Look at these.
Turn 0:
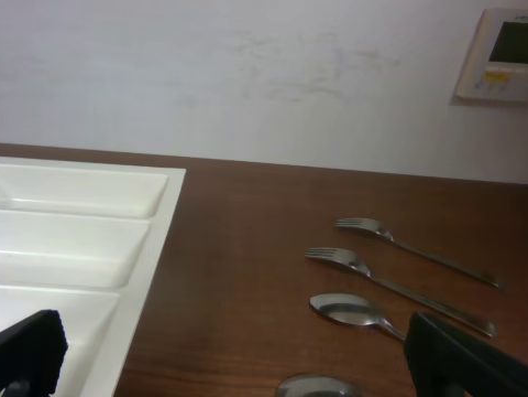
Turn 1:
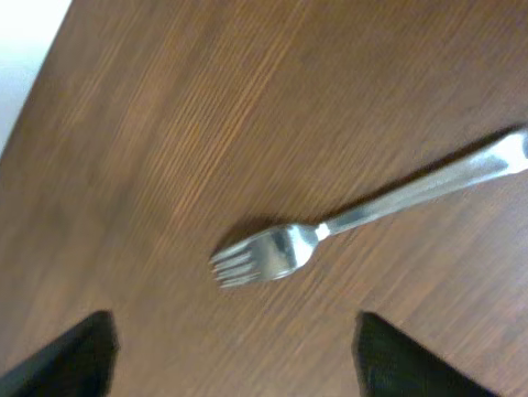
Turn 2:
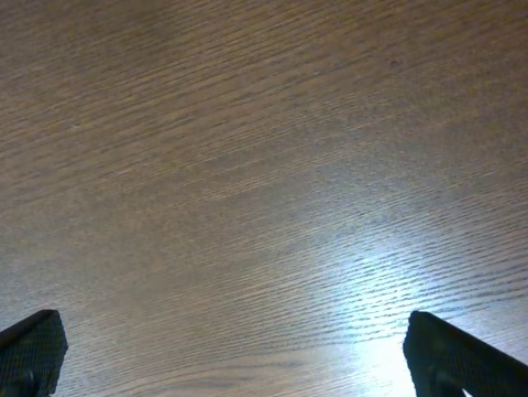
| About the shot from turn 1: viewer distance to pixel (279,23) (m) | 0.204 |
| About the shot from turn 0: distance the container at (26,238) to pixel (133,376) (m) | 0.198 |
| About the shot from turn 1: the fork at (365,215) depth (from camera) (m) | 0.203 |
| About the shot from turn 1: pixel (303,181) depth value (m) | 0.209 |
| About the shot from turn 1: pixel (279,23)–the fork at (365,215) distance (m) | 0.119 |
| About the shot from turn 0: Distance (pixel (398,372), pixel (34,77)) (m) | 0.634 |
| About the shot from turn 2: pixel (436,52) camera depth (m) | 0.203 |
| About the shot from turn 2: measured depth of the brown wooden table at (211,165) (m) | 0.208 |
